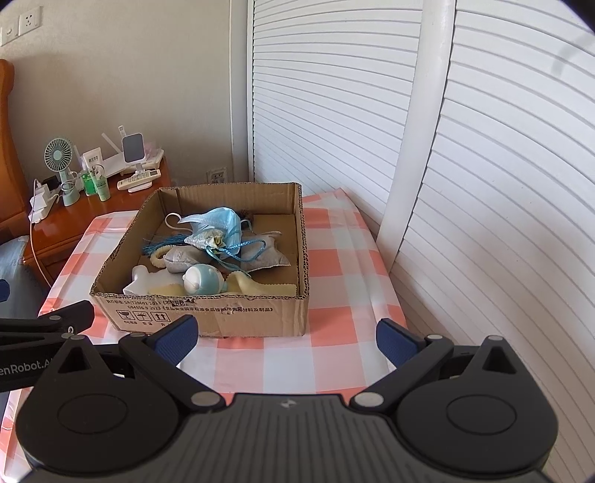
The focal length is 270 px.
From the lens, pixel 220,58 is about 30.9 inches away.
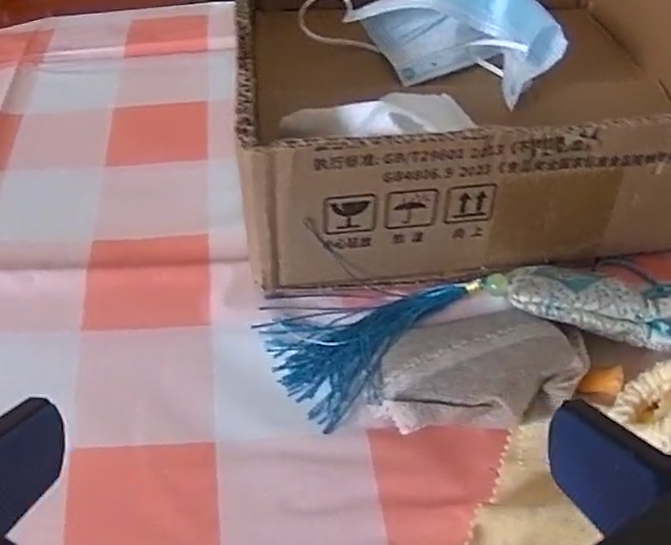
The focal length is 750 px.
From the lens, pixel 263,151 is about 10.3 inches away.
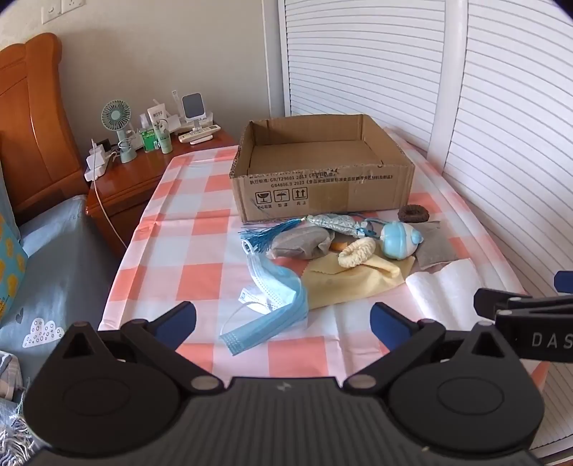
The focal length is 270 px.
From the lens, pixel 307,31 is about 28.2 inches away.
